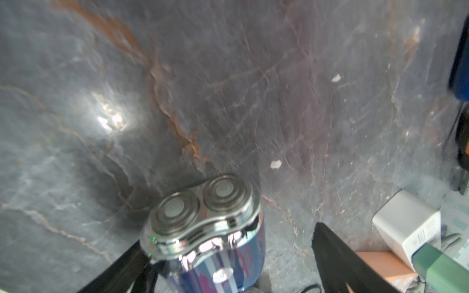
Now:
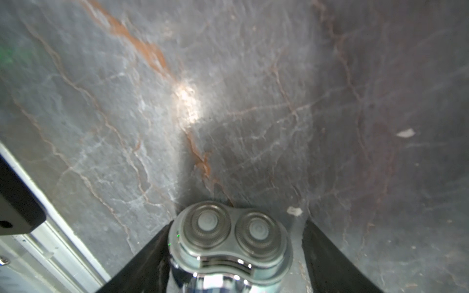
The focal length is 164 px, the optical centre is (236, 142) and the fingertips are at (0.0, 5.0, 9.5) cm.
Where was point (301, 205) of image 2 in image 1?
[280, 157]
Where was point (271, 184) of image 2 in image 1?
[255, 145]
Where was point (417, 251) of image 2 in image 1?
[353, 164]
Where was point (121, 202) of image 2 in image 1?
[96, 224]
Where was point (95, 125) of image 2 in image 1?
[42, 133]
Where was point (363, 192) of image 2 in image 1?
[319, 131]
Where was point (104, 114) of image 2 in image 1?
[55, 115]
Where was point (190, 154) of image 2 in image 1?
[176, 139]
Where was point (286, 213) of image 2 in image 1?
[270, 168]
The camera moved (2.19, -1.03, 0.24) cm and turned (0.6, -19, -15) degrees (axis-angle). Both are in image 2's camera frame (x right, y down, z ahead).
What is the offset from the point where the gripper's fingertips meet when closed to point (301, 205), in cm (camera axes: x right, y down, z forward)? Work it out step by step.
In image 1: (280, 157)
Lens distortion: small
Corrected for the turn = (280, 157) rotated by (-0.6, 19, 15) degrees = (339, 182)
Parallax in x = 339 - 301 = 38 px
Pixels from centre = 339 - 236 = 103 px
Depth = (focal length · move right - pixels from centre · move ahead) / parallax = (164 · 2.19 - 103 · 0.24) / 38 = (359.16 - 24.72) / 38 = 334.44 / 38 = 8.8 cm
Right of the camera ≈ 3.5 cm
Down from the camera ≈ 3.2 cm
From the fingertips = (right, down, depth) - fingertips = (3.5, 3.2, 8.8) - (0.0, 5.0, 9.5) = (3.5, -1.8, -0.7) cm
If I closed now, would that point be between the fingertips? no
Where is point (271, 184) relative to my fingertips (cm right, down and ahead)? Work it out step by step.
In image 1: (255, 145)
Lens distortion: small
Corrected for the turn = (255, 145) rotated by (-0.6, 19, 15) degrees = (312, 160)
Parallax in x = 312 - 271 = 41 px
Pixels from centre = 312 - 236 = 76 px
Depth = (focal length · move right - pixels from centre · move ahead) / parallax = (164 · 2.19 - 76 · 0.24) / 41 = (359.16 - 18.24) / 41 = 340.92 / 41 = 8.3 cm
Right of the camera = (x - centre x) · depth / focal length = (271 - 236) · 8.3 / 164 = 1.8 cm
Down from the camera = (y - centre y) · depth / focal length = (184 - 142) · 8.3 / 164 = 2.1 cm
From the fingertips = (right, down, depth) - fingertips = (1.8, 2.1, 8.3) - (0.0, 5.0, 9.5) = (1.8, -2.9, -1.2) cm
If I closed now, would that point be between the fingertips? no
